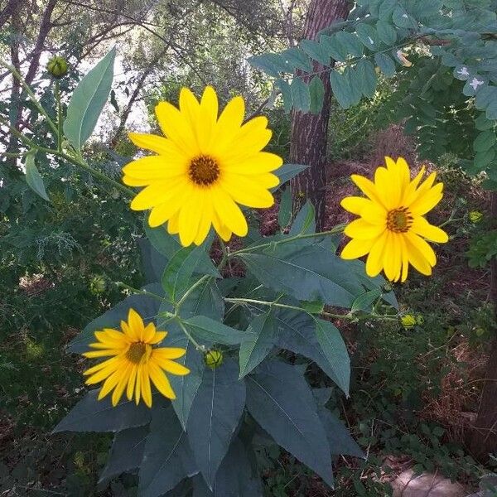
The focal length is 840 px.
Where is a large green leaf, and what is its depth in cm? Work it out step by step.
Position in the image: (305, 272)
Edge pixels: (240, 253), (363, 290)
Size in the image = √((363 - 240)² + (290 - 253)²) = 128 px
Physical size ≈ 8.3 cm
Distance from the camera = focal length · physical size / size in the image = 840 · 8.3 / 128 = 54.5 cm
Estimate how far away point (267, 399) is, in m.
0.675
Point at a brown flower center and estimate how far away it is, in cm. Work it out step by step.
Position in the image: (204, 171)
Edge pixels: (190, 161), (216, 179)
Size in the image = √((216 - 190)² + (179 - 161)²) = 32 px
Physical size ≈ 1.6 cm
Distance from the camera = focal length · physical size / size in the image = 840 · 1.6 / 32 = 42.0 cm
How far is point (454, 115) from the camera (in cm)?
81.2
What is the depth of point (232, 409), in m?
0.620
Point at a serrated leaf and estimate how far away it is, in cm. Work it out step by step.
Position in the image: (214, 417)
Edge pixels: (208, 484), (228, 359)
Size in the image = √((228 - 208)² + (484 - 359)²) = 127 px
Physical size ≈ 9.3 cm
Distance from the camera = focal length · physical size / size in the image = 840 · 9.3 / 127 = 61.5 cm
